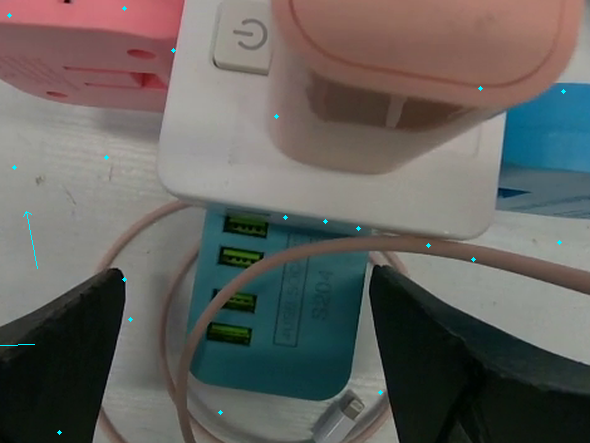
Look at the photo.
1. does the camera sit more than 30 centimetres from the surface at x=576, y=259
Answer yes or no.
no
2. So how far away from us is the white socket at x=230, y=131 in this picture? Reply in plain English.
About 8.2 centimetres from the camera.
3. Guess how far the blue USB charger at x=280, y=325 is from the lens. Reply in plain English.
Roughly 14.0 centimetres from the viewpoint.
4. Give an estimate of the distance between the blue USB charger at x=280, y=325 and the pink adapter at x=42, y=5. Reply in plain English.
Somewhere around 9.8 centimetres.
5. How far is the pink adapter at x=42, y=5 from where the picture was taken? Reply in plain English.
That's 8.6 centimetres.
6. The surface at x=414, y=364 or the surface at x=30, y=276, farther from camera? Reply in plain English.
My answer is the surface at x=30, y=276.
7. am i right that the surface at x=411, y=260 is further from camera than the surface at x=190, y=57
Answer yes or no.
yes
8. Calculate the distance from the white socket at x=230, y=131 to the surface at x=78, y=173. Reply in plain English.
My estimate is 11.2 centimetres.
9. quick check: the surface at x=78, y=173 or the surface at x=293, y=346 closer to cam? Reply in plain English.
It's the surface at x=293, y=346.
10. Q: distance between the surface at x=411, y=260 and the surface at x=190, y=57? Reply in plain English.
Around 12.3 centimetres.
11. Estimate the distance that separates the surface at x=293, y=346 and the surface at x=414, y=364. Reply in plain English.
Approximately 3.9 centimetres.
